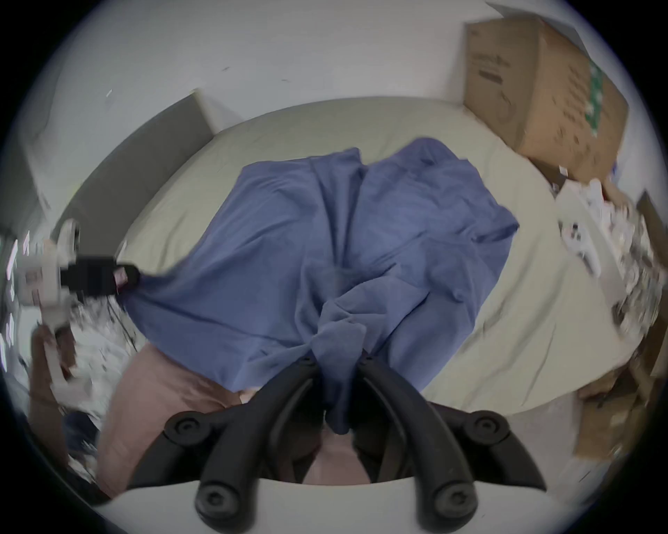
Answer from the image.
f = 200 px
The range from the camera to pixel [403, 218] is 232 mm.
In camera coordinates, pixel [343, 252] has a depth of 235 mm.
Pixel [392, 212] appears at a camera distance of 236 mm.
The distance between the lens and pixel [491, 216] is 227 mm.
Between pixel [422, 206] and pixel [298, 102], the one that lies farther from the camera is pixel [298, 102].
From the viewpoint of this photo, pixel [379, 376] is 74 mm away.
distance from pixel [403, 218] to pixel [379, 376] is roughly 202 mm
